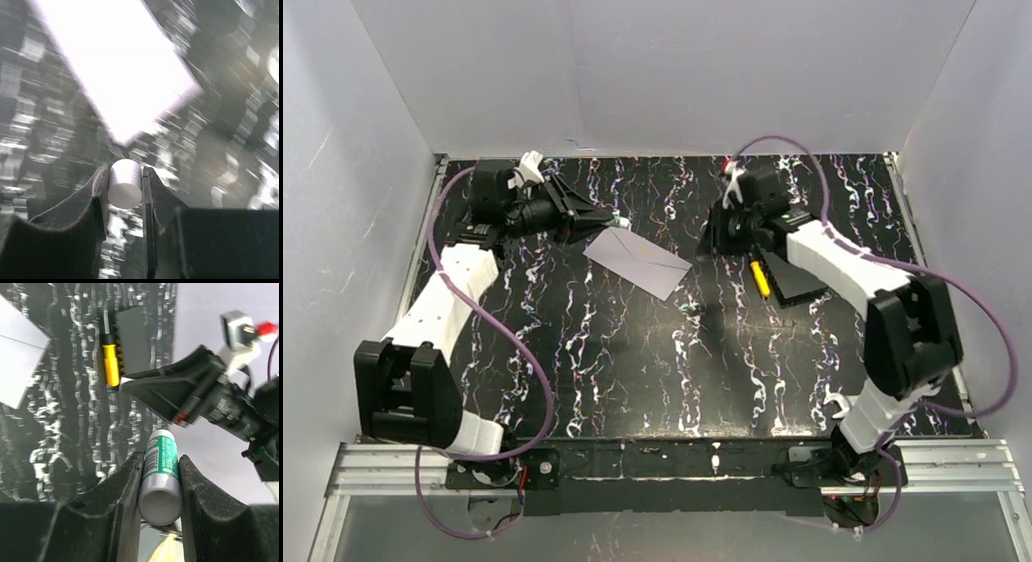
how far away is the spot at column 15, row 313 from the camera in this shot
Report lengths in cm. Just the number.
Answer: 32.2
distance the green-and-white glue stick at column 161, row 478 and the spot at column 15, row 313
Report lengths in cm. Just the number.
Answer: 30.9
Where along the depth axis is the spot at column 20, row 450, counting from the camera in cm? Just the number.
Answer: 36.1
Tell me how far into the scene the green-and-white glue stick at column 161, row 478 sits, measured from the camera. Report lengths in cm. Just the number.
Answer: 11.1
How far away from the viewer does the spot at column 132, row 517 sit in cm? Just the number.
Answer: 9.5
